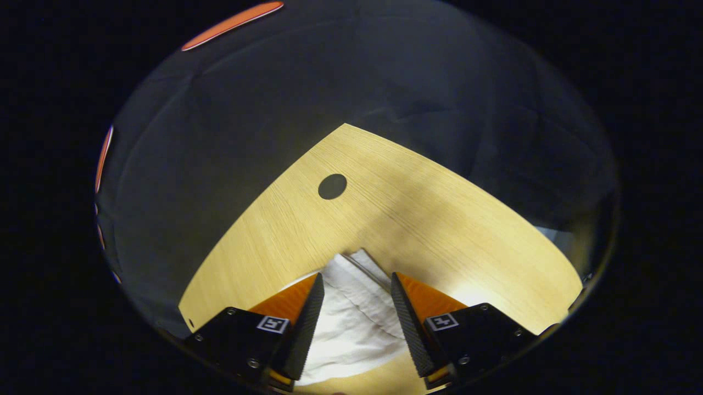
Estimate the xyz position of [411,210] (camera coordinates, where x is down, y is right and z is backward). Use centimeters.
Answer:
(1.3, 8.0, -22.9)

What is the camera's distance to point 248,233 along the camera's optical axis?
12.12 inches

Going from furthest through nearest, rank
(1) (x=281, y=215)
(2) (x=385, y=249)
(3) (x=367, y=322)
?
(1) (x=281, y=215) > (2) (x=385, y=249) > (3) (x=367, y=322)

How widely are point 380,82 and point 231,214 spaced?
494 millimetres

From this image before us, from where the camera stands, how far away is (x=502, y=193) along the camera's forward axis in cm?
60.5

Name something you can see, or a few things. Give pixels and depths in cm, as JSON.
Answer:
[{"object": "trousers", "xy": [357, 307], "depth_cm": 17.2}]

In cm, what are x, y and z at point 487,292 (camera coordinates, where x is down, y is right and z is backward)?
(12.0, 15.9, -13.4)

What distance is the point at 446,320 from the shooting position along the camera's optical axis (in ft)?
0.20

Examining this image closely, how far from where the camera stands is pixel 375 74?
0.31m

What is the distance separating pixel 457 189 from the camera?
22.1cm

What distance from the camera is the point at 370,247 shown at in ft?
0.72

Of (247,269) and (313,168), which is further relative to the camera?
(313,168)

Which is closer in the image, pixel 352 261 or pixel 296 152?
pixel 352 261

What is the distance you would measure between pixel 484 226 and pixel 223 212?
0.46 meters

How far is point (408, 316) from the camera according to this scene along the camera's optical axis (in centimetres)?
8.0

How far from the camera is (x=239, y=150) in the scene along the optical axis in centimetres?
25.7

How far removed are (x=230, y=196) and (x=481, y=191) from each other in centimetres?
44.7

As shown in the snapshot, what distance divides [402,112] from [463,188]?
1.075 ft
